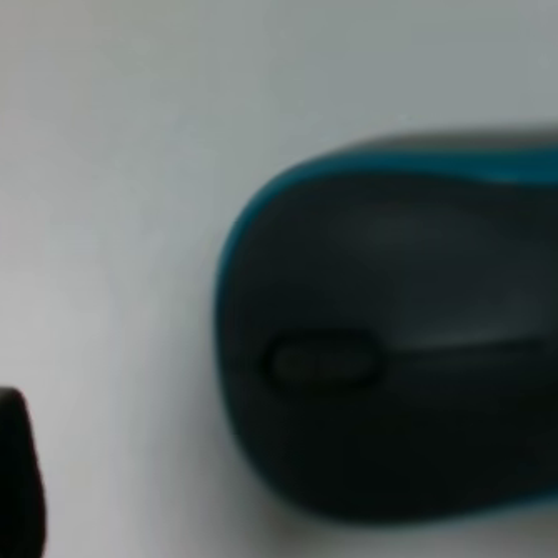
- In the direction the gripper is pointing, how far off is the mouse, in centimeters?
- Roughly 5.0 centimetres.
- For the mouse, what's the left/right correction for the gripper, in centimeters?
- Close to 0.6 centimetres to the right.
